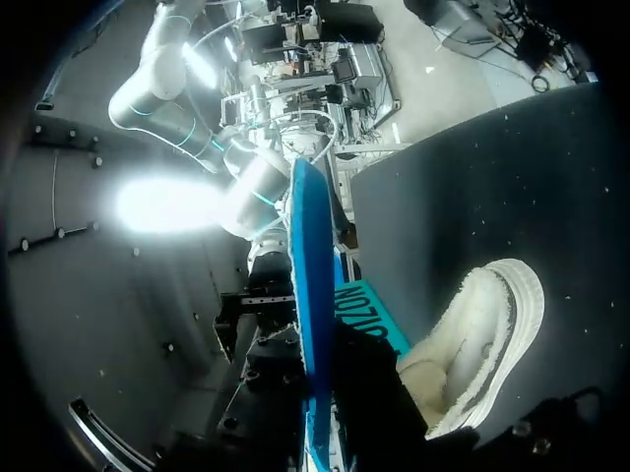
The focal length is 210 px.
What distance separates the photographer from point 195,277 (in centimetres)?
307.1

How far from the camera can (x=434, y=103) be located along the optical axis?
2.867 feet

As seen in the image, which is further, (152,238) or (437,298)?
(152,238)

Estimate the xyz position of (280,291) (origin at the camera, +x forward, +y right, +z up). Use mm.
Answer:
(259, -50, -66)

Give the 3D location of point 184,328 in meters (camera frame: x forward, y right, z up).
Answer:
(2.503, -2.071, -1.370)

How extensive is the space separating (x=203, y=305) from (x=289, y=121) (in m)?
3.442

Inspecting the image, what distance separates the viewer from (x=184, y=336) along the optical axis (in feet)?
8.045

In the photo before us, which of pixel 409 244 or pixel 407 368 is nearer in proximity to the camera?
pixel 407 368

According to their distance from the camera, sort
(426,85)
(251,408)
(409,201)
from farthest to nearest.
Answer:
(426,85) > (409,201) > (251,408)

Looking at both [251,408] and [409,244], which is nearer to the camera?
[251,408]

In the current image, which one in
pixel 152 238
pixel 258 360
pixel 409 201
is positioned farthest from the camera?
pixel 152 238

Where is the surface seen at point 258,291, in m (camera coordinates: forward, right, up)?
(0.259, -0.080, -0.068)

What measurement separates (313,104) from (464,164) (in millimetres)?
3232

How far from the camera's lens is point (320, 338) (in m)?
0.071

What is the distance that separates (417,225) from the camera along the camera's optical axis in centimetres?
28.8

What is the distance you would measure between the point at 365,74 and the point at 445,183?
1.531 metres

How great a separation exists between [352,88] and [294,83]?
543mm

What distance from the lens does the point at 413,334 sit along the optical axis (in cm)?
34.3

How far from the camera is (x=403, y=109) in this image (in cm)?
121.0

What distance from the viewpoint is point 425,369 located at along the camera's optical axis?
154 mm

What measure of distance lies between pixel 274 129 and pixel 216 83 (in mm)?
3610

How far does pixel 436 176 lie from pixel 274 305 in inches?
10.08

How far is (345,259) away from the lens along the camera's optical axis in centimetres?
137.2
